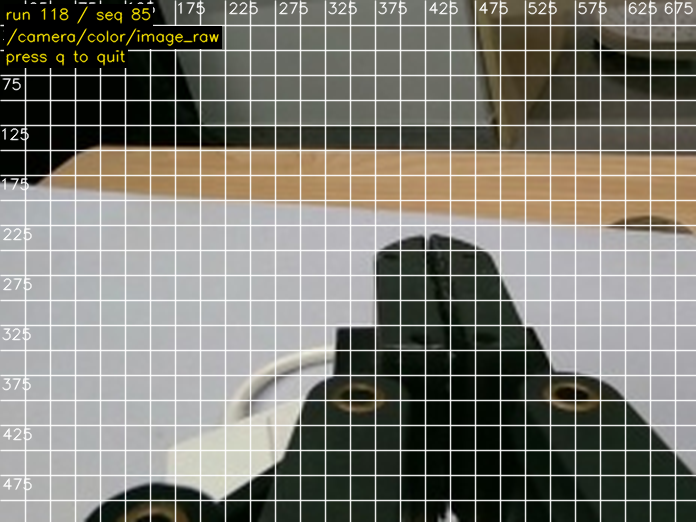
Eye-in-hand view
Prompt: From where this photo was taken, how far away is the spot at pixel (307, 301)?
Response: 0.343m.

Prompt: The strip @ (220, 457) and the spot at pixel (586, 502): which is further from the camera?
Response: The strip @ (220, 457).

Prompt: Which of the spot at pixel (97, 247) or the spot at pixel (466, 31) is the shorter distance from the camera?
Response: The spot at pixel (97, 247).

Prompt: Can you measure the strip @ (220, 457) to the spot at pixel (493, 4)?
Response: 1.330m.

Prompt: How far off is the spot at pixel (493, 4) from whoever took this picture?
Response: 1.367m.

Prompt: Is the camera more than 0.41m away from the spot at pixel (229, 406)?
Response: No.

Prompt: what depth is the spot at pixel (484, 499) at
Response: 0.078m.

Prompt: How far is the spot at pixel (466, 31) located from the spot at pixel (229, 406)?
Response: 1.292m.

